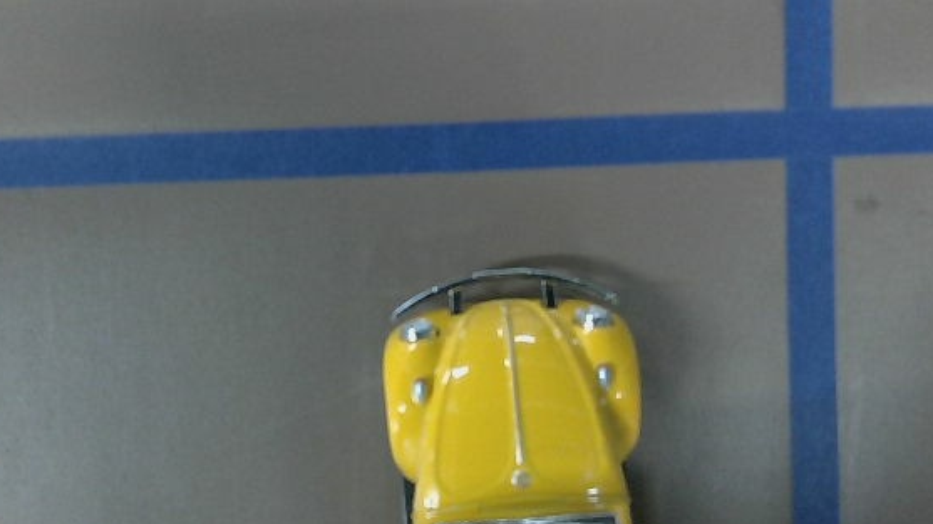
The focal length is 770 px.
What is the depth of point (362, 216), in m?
0.163
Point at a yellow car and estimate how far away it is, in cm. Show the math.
Pixel: (513, 394)
Edges: (411, 507), (629, 498)
Apparent span = sqrt((629 - 411)^2 + (507 - 498)^2) = 218 px
Actual span ≈ 3.7 cm
Depth = focal length * actual span / apparent span = 770 * 3.7 / 218 = 13.1 cm
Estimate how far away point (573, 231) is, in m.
0.163
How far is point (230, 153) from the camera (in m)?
0.162
